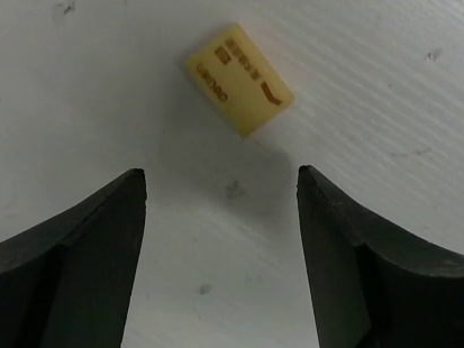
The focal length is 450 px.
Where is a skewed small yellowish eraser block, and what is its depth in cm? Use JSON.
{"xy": [236, 79], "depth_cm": 14.4}
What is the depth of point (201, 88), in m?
0.159
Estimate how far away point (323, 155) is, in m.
0.160
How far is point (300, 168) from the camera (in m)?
0.158
